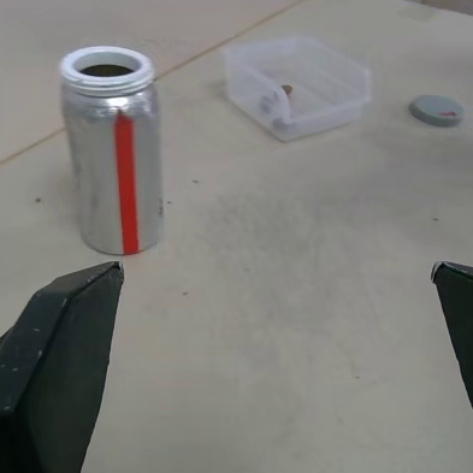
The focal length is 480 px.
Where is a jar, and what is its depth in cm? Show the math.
Location: (113, 148)
Endpoints: (105, 45), (121, 254)
Size in the image = √((121 − 105)² + (254 − 45)²) = 210 px
True size ≈ 11.6 cm
Distance from the camera = focal length × true size ÷ size in the image = 480 × 11.6 ÷ 210 = 26.5 cm
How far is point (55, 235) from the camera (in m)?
0.29
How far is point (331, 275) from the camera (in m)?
0.29
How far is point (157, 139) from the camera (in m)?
0.26
